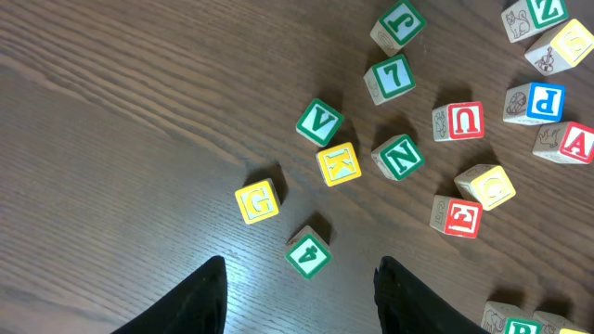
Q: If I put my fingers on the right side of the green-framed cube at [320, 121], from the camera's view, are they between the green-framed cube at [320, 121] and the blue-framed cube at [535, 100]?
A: Yes
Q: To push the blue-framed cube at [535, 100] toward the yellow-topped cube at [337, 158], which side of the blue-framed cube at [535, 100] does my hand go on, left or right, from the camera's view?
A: Right
